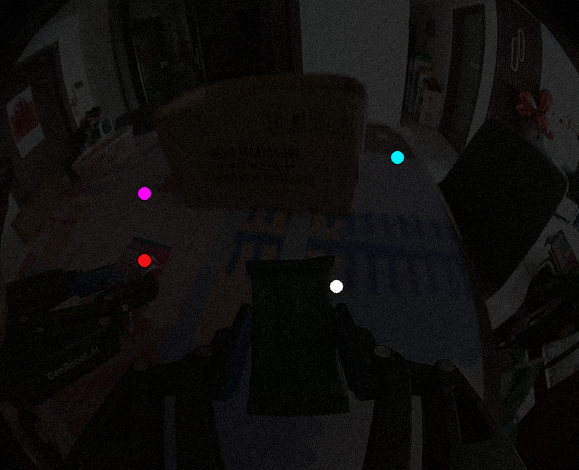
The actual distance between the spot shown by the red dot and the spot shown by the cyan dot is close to seventeen inches.
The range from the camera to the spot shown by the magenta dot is fourteen inches.
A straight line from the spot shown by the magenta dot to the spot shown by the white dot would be fifteen inches long.
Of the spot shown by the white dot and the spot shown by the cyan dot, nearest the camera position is the spot shown by the white dot.
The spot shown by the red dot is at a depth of five inches.
